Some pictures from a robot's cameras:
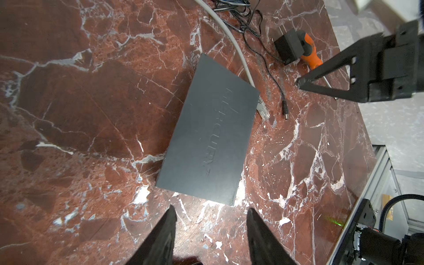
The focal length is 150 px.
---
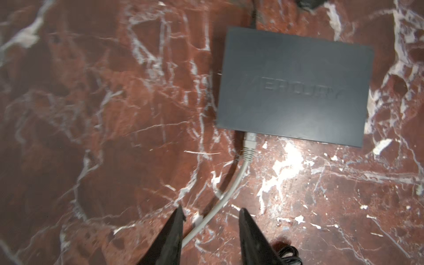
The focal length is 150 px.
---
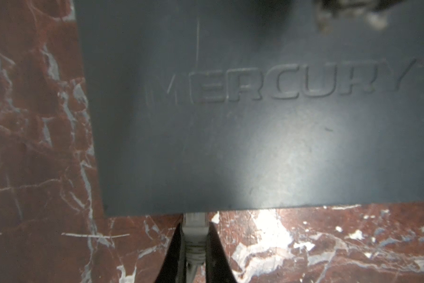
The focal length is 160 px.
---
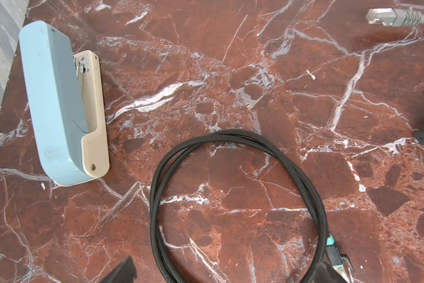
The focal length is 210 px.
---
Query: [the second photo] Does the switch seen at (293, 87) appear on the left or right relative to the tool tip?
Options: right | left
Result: right
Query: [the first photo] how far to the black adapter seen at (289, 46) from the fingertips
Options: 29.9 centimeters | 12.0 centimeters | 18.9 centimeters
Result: 29.9 centimeters
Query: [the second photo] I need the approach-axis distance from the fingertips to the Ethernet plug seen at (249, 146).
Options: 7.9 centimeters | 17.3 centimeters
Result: 7.9 centimeters
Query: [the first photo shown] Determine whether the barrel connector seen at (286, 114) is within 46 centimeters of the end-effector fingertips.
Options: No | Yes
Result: Yes
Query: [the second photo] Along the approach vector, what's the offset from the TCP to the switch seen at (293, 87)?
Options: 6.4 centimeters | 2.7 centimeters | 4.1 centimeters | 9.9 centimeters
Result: 9.9 centimeters
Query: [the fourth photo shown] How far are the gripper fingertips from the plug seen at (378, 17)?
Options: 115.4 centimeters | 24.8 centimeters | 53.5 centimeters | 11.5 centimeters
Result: 24.8 centimeters
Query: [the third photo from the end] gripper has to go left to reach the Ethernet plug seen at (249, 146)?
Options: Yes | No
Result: No
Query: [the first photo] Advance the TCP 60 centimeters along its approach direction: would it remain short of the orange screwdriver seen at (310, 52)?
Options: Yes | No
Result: No
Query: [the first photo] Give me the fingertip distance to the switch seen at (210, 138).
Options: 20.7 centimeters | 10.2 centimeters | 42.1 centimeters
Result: 10.2 centimeters
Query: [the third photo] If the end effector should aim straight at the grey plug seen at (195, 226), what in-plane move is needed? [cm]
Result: 0.0 centimeters to the left / 1.6 centimeters up
